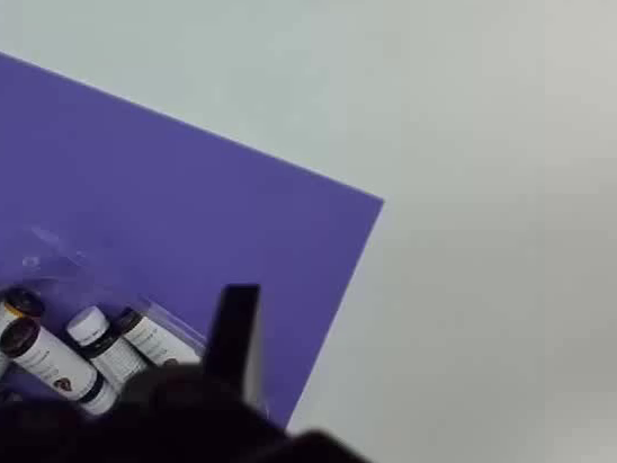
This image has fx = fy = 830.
> What's the distance from my viewpoint to point (1, 269)?
a: 2749 millimetres
b: 871 millimetres
c: 1547 millimetres
d: 490 millimetres
d: 490 millimetres
> Measure how far point (444, 338) and point (1, 269) are from each other.
a: 281 millimetres
b: 183 millimetres
c: 432 millimetres
a: 281 millimetres
> which one closer to camera, point (275, 163) or point (586, 355)?
a: point (275, 163)
b: point (586, 355)
a: point (275, 163)
> What's the depth of point (261, 234) in this frame?
a: 298 millimetres
b: 103 millimetres
c: 507 millimetres
d: 176 millimetres
c: 507 millimetres
> For this image, determine the depth of point (444, 338).
a: 119 millimetres
b: 551 millimetres
c: 1183 millimetres
d: 256 millimetres
b: 551 millimetres
> From the camera, how far is point (447, 153)?
a: 311 millimetres
b: 509 millimetres
b: 509 millimetres
> What's the depth of point (453, 242) in this frame?
a: 529 millimetres
b: 309 millimetres
a: 529 millimetres
